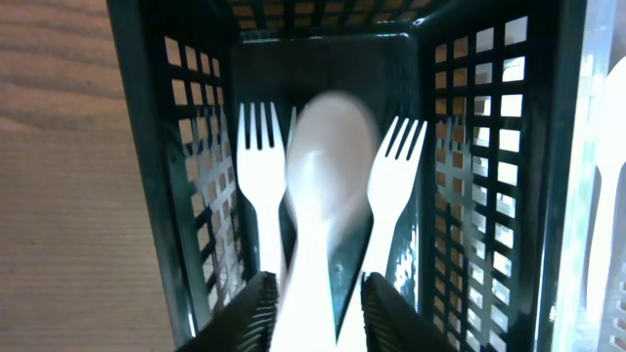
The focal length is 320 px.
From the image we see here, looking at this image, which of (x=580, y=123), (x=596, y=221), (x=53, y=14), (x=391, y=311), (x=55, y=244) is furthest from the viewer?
(x=596, y=221)

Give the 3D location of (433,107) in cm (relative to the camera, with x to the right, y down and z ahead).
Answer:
(6.1, -3.6, 16.3)

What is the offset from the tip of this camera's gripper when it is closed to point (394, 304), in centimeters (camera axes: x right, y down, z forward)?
(1.8, -0.5, -2.6)

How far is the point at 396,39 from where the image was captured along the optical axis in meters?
0.165

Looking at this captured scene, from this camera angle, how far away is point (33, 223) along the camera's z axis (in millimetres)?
172

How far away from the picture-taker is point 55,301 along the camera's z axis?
0.183m

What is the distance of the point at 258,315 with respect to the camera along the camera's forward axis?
79mm

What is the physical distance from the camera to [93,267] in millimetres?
181

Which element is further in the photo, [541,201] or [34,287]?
[34,287]

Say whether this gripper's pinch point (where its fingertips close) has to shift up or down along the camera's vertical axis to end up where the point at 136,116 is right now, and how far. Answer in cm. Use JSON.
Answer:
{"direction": "up", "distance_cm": 5.0}

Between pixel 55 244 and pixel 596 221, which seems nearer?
pixel 55 244

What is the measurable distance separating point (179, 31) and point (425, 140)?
5.08 inches

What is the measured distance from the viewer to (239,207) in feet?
0.560

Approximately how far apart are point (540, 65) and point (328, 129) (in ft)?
0.312

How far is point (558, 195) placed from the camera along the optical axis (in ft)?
0.333

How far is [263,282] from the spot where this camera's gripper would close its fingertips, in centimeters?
1.7

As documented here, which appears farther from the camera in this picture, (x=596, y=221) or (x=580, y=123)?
(x=596, y=221)

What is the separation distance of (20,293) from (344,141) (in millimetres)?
204

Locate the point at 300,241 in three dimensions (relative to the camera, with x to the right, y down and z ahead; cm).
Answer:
(-0.8, 3.6, 17.5)

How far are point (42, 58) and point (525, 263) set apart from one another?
23.3 cm

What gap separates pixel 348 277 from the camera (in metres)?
0.191

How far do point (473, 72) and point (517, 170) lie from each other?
0.046 meters

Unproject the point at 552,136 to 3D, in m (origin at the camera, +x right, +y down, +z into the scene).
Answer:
(0.074, -0.013, 0.099)

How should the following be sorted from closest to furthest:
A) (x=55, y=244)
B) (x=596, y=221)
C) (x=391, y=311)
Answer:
(x=391, y=311), (x=55, y=244), (x=596, y=221)

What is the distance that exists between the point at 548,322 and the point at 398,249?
8.7cm

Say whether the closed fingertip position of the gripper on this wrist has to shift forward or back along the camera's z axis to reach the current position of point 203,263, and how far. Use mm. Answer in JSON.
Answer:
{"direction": "forward", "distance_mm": 19}

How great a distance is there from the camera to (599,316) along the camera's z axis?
217 millimetres
